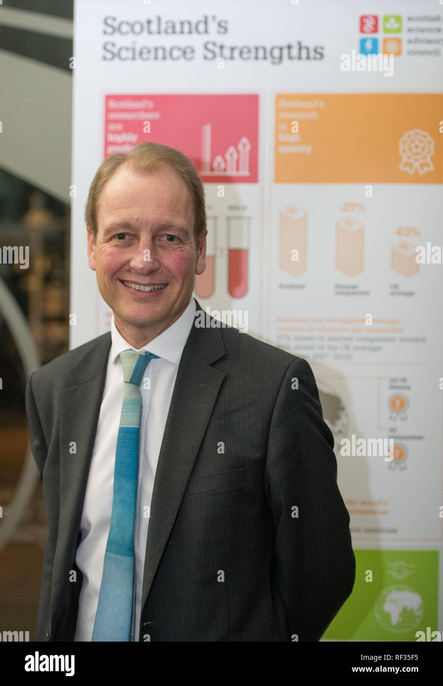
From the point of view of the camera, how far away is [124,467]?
62.7 inches

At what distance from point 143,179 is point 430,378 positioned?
5.02ft

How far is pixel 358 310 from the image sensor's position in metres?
2.57

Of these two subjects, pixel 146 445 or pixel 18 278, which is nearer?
pixel 146 445

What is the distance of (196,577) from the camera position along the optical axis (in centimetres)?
153

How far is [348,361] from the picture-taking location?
102 inches

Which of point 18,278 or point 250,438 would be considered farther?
point 18,278

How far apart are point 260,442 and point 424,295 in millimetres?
1323

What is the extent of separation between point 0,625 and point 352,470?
171cm

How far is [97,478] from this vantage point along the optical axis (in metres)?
1.66

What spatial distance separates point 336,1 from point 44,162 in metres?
1.42

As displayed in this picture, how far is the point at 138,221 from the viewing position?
1645 millimetres

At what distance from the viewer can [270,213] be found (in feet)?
8.48

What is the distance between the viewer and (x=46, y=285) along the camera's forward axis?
9.10ft

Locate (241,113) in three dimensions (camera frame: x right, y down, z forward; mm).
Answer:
(88, -983, 2586)

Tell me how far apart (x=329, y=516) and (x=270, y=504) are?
0.61 ft

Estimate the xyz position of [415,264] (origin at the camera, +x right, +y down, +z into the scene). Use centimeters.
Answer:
(81, -33, 254)

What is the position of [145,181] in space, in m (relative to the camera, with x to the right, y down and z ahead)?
(-0.21, -0.44, 1.65)

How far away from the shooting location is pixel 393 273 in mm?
2551

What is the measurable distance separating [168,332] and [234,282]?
3.12ft

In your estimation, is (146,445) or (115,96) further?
(115,96)
